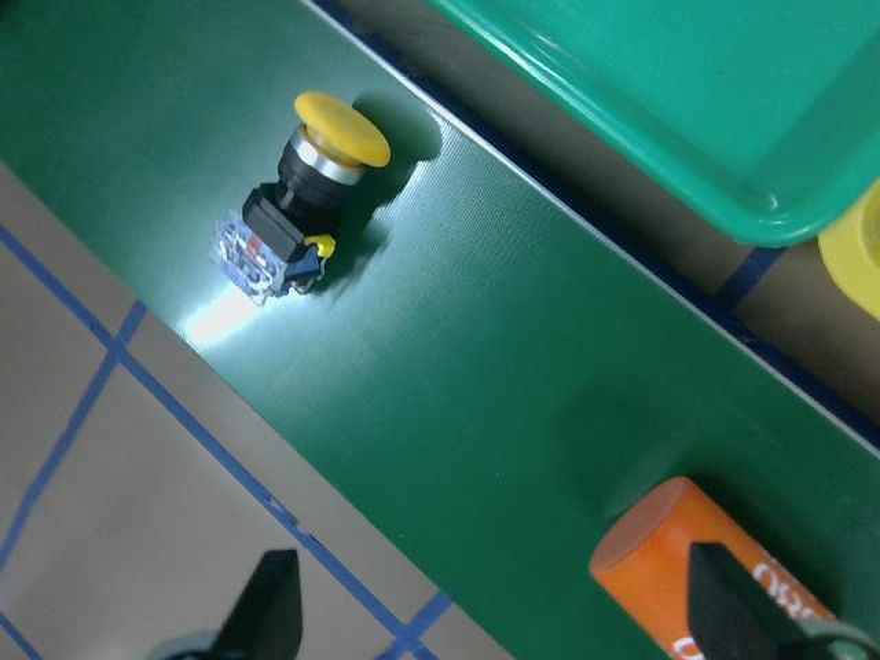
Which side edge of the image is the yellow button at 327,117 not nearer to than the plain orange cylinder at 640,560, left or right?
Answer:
right
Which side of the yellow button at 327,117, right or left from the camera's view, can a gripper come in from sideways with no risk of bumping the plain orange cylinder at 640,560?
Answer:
left
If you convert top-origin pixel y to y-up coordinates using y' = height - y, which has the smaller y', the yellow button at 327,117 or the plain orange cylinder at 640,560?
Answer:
the plain orange cylinder
